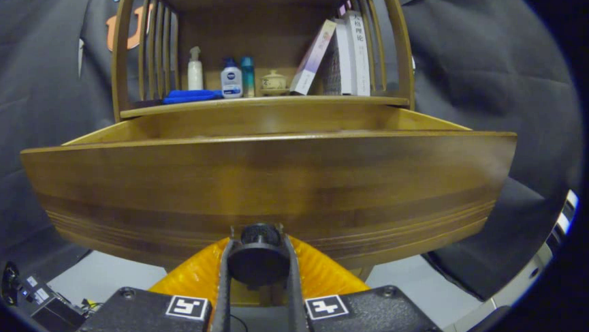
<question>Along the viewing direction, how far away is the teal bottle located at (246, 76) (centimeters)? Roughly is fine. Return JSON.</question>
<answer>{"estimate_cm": 58}</answer>
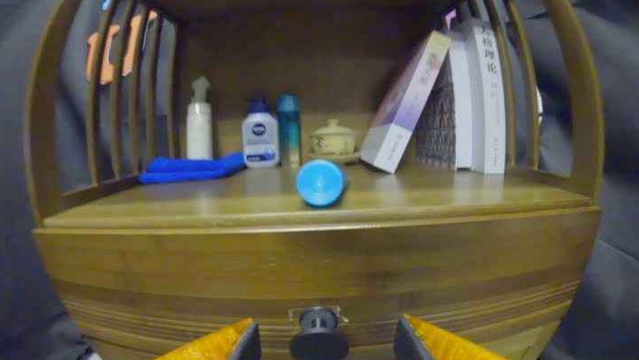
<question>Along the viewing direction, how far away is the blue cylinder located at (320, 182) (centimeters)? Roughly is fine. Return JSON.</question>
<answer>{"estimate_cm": 19}</answer>
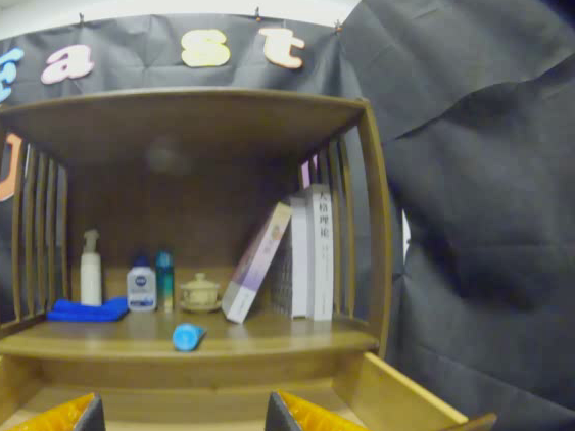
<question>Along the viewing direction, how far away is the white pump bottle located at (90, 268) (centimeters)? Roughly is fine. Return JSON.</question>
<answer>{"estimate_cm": 57}</answer>
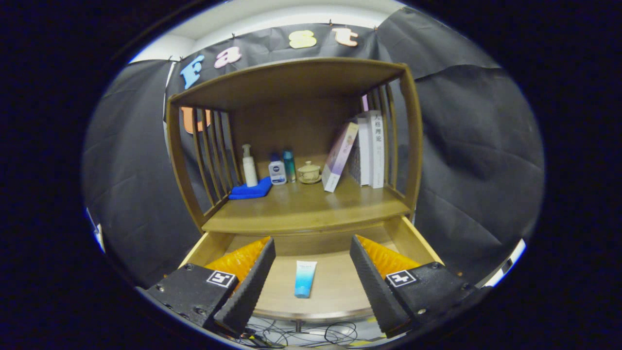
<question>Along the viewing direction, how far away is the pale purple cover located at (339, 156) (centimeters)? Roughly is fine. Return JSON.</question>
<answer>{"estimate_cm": 44}</answer>
